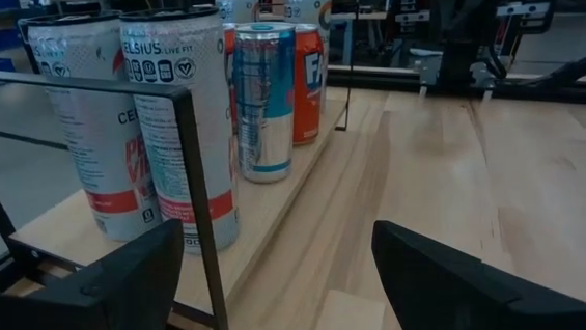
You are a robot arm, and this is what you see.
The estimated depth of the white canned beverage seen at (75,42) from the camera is 17.8 centimeters.
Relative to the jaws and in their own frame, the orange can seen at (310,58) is 4.2 centimeters to the right, 5.6 centimeters up and 25.5 centimeters forward.
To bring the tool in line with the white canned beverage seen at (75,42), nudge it left.
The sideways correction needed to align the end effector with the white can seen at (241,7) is 3.1 centimeters to the left.
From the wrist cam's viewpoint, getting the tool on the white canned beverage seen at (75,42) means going up.
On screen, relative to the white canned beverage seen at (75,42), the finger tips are lower.
